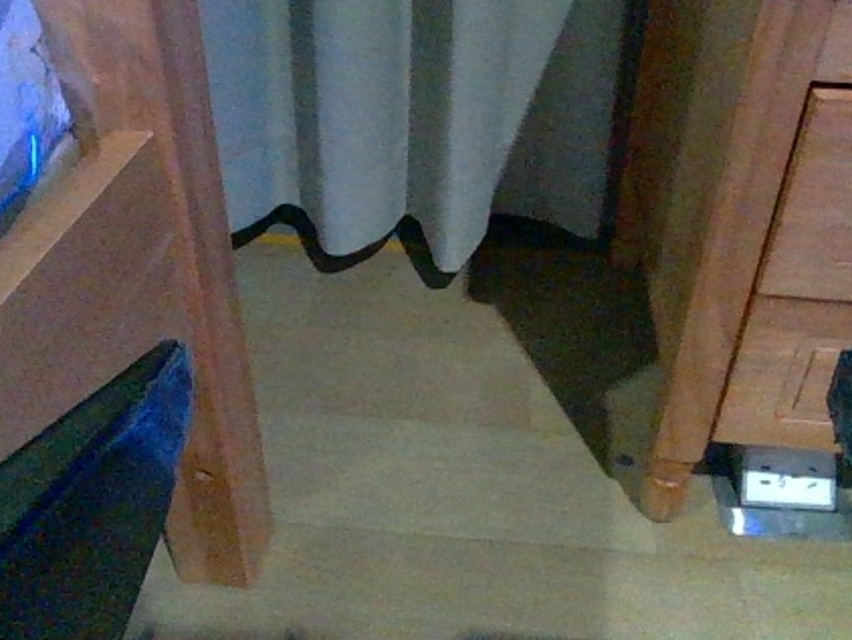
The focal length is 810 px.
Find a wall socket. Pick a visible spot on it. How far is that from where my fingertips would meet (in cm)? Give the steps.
Where the fingertips would meet: pixel (506, 377), depth ≈ 10.2 cm
Wall socket: pixel (780, 477), depth ≈ 68.2 cm
Ahead = object depth - fingertip depth = 68.2 - 10.2 = 58.0 cm
Right of the fingertips ≈ 28.5 cm
Down from the fingertips ≈ 20.9 cm
Distance = √(ahead² + right² + down²) = √(58.0² + 28.5² + 20.9²) = 67.9 cm
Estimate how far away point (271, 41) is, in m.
0.820
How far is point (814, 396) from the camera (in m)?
0.586
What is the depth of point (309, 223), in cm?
101.2
